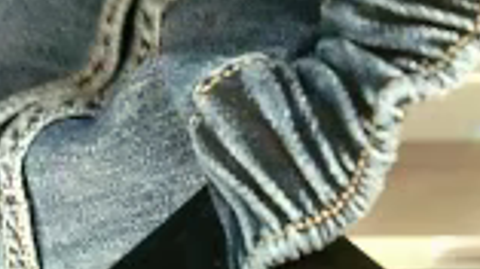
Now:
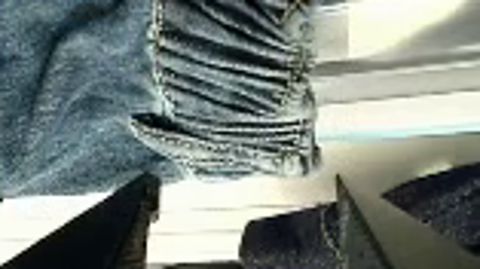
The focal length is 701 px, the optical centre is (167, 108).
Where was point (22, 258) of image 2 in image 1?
on the gripper
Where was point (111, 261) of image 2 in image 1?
on the gripper
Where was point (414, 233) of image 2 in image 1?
on the gripper
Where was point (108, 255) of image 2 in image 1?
on the gripper
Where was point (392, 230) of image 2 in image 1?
on the gripper
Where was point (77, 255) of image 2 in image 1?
on the gripper
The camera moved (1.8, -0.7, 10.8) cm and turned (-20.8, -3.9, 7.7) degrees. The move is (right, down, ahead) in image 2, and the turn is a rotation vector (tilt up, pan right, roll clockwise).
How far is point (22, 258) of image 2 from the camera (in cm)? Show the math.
Same point in image 1: it moves with the camera, so can't triangulate
Estimated depth ≈ 11.7 cm
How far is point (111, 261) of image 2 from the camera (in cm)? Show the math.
Same point in image 1: it moves with the camera, so can't triangulate
Estimated depth ≈ 12.2 cm
